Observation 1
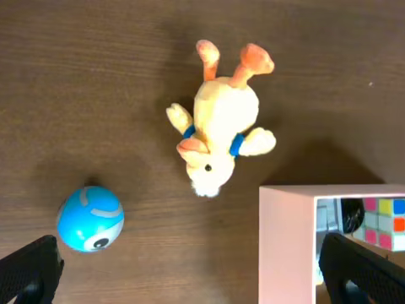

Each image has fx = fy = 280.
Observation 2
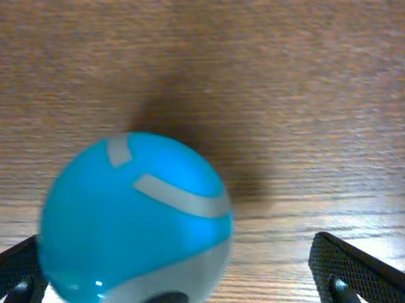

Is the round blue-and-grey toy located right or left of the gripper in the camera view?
left
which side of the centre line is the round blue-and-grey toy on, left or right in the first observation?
left
